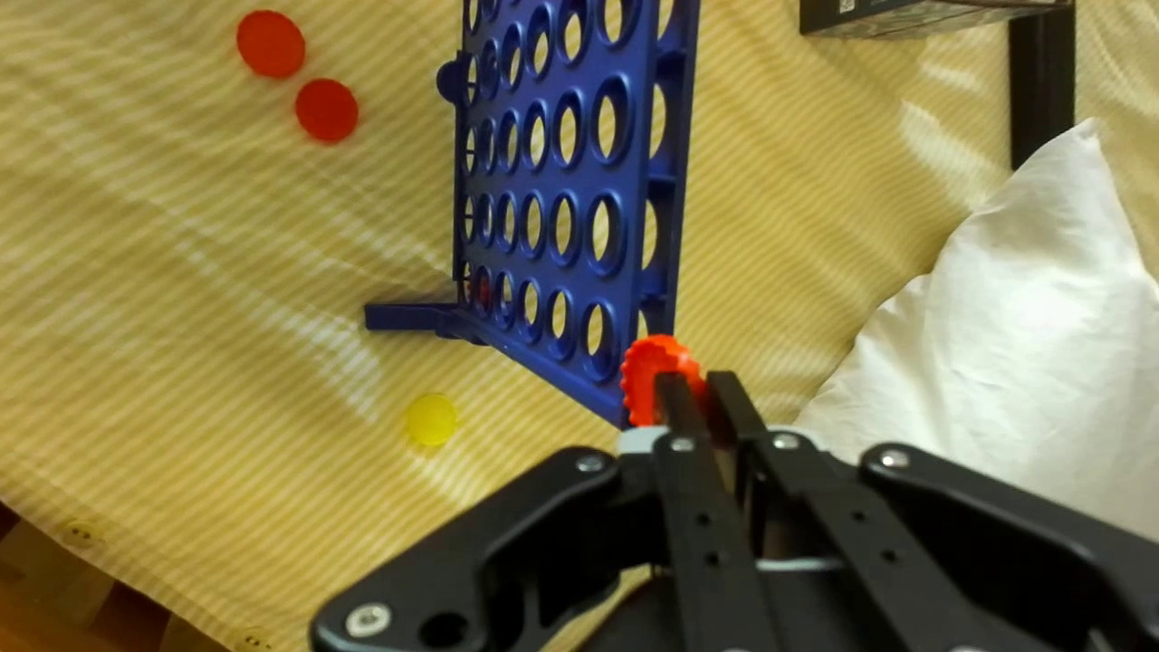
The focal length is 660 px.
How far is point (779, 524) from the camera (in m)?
0.114
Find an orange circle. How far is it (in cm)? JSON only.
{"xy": [272, 43], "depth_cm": 34.5}
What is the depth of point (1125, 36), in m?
0.594
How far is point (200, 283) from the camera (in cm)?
35.0
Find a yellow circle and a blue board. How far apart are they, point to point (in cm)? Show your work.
Yellow circle: at (432, 417), depth ≈ 41.2 cm
Blue board: at (561, 286), depth ≈ 23.9 cm
Difference across the image ≈ 11.1 cm
Depth difference = 41.2 − 23.9 = 17.3 cm
Straight-line distance = √(difference across the image² + depth difference²) = √(11.1² + 17.3²) = 20.6 cm
